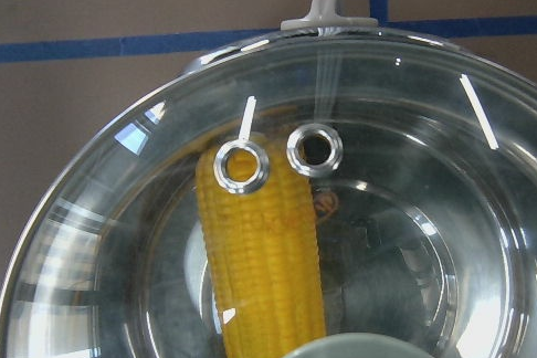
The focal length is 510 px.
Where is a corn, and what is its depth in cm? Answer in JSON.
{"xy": [270, 284], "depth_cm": 21.0}
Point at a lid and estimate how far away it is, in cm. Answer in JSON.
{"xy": [513, 241], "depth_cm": 24.0}
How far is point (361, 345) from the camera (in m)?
0.142
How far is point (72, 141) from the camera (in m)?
0.289
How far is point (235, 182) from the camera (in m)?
0.197
